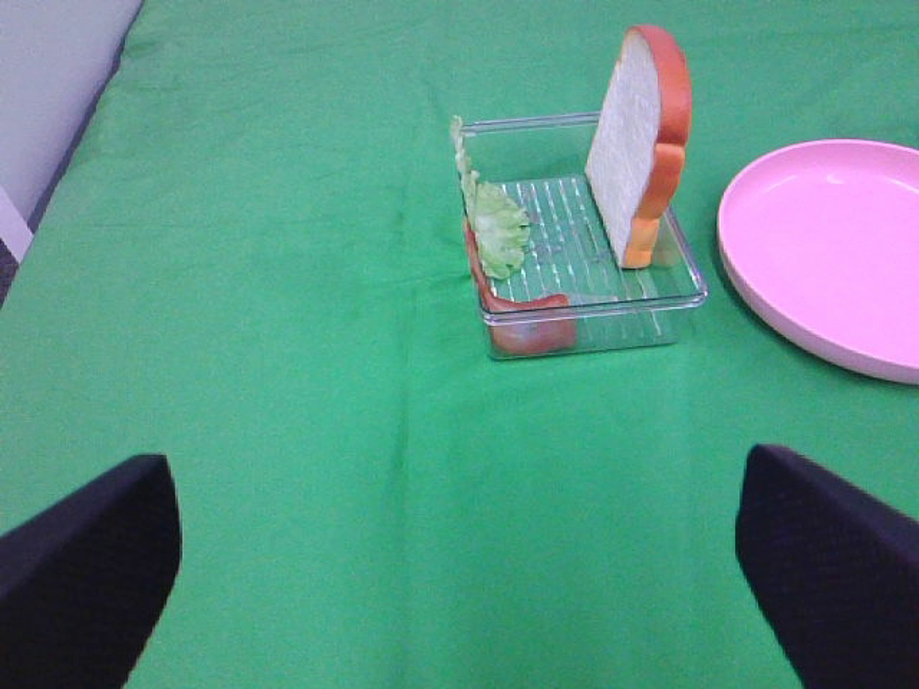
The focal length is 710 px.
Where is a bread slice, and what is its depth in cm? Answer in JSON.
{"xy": [636, 157], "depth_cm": 44.2}
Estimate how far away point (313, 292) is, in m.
0.48
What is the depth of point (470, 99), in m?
0.63
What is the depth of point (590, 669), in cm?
32.9
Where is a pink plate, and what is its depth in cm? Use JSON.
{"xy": [819, 218], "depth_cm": 51.0}
